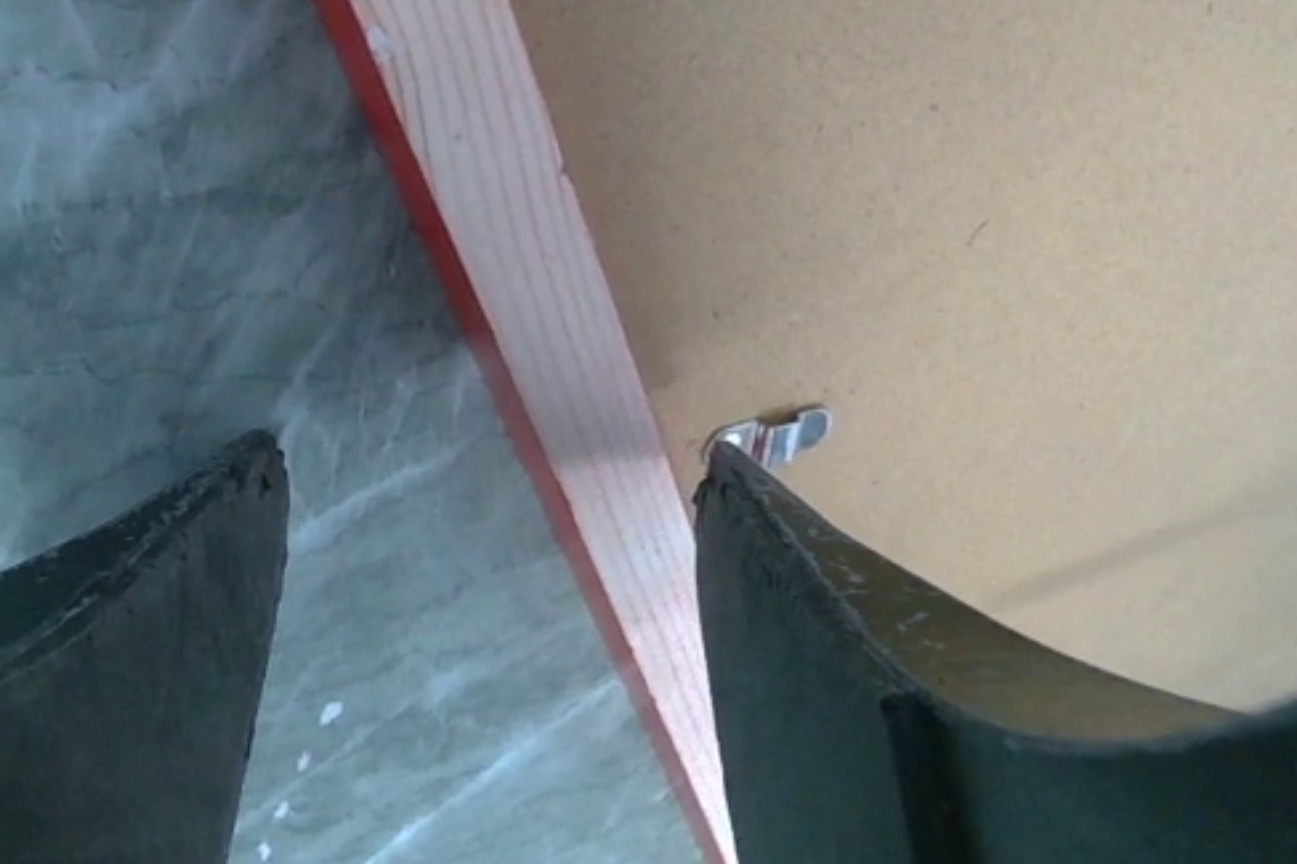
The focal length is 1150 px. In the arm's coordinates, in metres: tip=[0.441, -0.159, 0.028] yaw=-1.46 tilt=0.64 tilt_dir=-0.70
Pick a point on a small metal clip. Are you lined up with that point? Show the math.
Small metal clip: pixel (785, 434)
Where the gripper would land if lowered vertically: (443, 405)
Gap right in the image ≈ 0.051 m
Gap up in the image ≈ -0.013 m
Image right, in the arm's axes = (cos(yaw), sin(yaw)) = (cos(-1.46), sin(-1.46)) = (0.111, -0.994)
Image up, in the arm's axes = (-sin(yaw), cos(yaw)) = (0.994, 0.111)
Move = gap right × image right + gap up × image up = 0.051 × (0.111, -0.994) + (-0.013) × (0.994, 0.111) = (-0.007, -0.052) m
Goal = tip + move = (0.441, -0.159) + (-0.007, -0.052) = (0.434, -0.211) m
Length of the move = √((-0.007)² + (-0.052)²) = 0.052 m
Lined up (within 0.02 m)? 0.052 ≥ 0.02, so no
